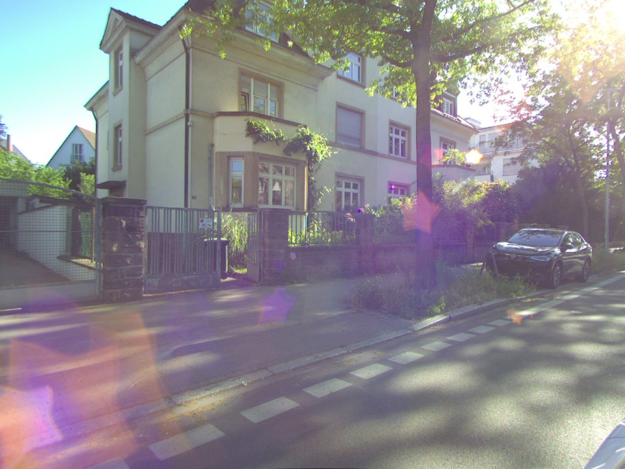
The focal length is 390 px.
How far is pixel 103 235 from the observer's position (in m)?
7.06

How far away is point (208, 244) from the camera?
10.4 m

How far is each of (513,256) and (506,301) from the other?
3.05 m

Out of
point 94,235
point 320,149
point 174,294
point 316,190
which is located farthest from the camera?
point 316,190

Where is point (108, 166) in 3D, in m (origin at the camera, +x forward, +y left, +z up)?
(17.98, 9.35, 3.02)

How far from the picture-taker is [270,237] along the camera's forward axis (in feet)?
30.4

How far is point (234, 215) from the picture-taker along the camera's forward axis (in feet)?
44.0

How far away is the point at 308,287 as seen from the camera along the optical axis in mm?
8963

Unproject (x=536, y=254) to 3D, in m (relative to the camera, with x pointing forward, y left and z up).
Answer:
(10.47, -6.14, -0.52)

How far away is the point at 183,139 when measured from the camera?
13.6m

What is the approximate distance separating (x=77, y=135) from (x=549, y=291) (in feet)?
196

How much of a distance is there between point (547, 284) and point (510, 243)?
1449 mm

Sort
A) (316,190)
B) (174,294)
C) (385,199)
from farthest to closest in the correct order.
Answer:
(385,199) → (316,190) → (174,294)

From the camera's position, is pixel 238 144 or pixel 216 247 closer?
pixel 216 247

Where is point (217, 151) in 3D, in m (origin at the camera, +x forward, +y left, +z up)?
(13.45, 3.28, 2.77)

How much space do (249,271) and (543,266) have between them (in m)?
7.89

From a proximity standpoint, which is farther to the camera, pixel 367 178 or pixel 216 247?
pixel 367 178

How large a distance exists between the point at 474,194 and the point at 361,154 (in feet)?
23.2

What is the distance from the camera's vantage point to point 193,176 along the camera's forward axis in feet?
43.5

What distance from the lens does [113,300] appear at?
697cm

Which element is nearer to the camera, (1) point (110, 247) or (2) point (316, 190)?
(1) point (110, 247)

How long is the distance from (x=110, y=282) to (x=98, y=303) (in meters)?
0.38

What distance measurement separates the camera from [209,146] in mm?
13589
